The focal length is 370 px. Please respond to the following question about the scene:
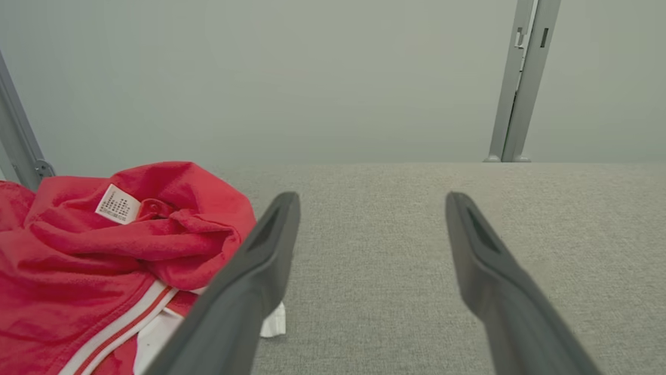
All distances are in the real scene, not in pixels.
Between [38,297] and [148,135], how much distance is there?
2.045ft

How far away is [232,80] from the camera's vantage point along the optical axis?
714 millimetres

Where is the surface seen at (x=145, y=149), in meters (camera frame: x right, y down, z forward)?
(-0.396, -0.082, 0.796)

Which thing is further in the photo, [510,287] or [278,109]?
[278,109]

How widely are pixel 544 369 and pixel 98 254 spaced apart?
0.845ft

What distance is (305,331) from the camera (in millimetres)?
252

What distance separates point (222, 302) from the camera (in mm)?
71

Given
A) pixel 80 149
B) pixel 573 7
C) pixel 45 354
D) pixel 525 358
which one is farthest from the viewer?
pixel 80 149

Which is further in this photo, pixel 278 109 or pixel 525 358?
pixel 278 109

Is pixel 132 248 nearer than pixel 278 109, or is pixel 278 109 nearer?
pixel 132 248

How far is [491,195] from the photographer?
1.284 feet

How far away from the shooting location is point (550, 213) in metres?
0.35

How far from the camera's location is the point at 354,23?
0.65 m

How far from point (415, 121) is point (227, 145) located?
39.7 centimetres

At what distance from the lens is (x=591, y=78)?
67.4 cm

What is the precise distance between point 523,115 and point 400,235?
0.54 m

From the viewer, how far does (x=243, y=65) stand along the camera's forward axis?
2.297 feet

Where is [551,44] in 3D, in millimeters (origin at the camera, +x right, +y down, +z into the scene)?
(407, -266, 651)

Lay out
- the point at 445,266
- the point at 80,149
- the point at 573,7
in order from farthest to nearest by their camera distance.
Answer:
the point at 80,149
the point at 573,7
the point at 445,266

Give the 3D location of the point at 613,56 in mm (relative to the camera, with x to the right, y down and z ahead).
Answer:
(532, -250, 650)

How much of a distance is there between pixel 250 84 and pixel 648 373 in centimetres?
69.6

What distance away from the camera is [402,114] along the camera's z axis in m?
0.73

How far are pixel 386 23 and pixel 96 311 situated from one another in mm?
614
